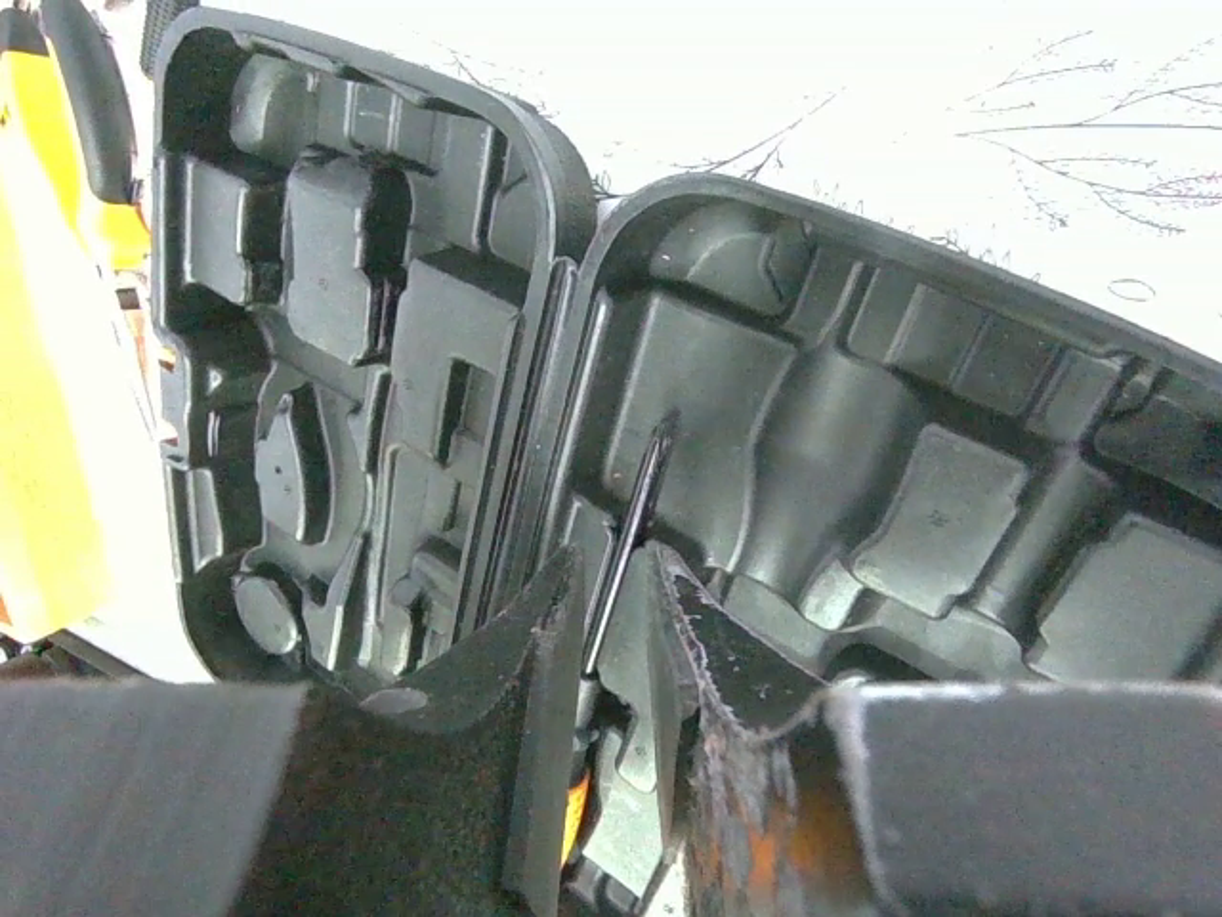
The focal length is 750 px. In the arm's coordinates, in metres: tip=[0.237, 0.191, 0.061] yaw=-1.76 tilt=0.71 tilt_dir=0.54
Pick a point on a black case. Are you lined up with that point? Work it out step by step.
Black case: pixel (944, 472)
Spot straight below the gripper: (694, 496)
Error right in the picture ~ 0.055 m
Error up in the picture ~ 0.018 m
Picture right, in the arm's axes = (cos(yaw), sin(yaw)) = (cos(-1.76), sin(-1.76)) = (-0.188, -0.982)
Picture up, in the arm's axes = (-sin(yaw), cos(yaw)) = (0.982, -0.188)
Move = error right * picture right + error up * picture up = 0.055 * (-0.188, -0.982) + 0.018 * (0.982, -0.188) = (0.007, -0.057) m
Goal = tip + move = (0.237, 0.191) + (0.007, -0.057) = (0.244, 0.134) m
Length of the move = sqrt(0.007**2 + (-0.057)**2) = 0.057 m
Lined up (within 0.02 m)? 0.057 >= 0.02, so no
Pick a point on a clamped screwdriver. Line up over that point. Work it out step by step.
Clamped screwdriver: pixel (631, 533)
Spot straight below the gripper: (694, 496)
Error right in the picture ~ -0.014 m
Error up in the picture ~ -0.011 m
Picture right, in the arm's axes = (cos(yaw), sin(yaw)) = (cos(-1.76), sin(-1.76)) = (-0.188, -0.982)
Picture up, in the arm's axes = (-sin(yaw), cos(yaw)) = (0.982, -0.188)
Move = error right * picture right + error up * picture up = -0.014 * (-0.188, -0.982) + (-0.011) * (0.982, -0.188) = (-0.008, 0.016) m
Goal = tip + move = (0.237, 0.191) + (-0.008, 0.016) = (0.229, 0.207) m
Length of the move = sqrt((-0.008)**2 + 0.016**2) = 0.018 m
Lined up before moving (within 0.02 m)? 0.018 < 0.02, so yes
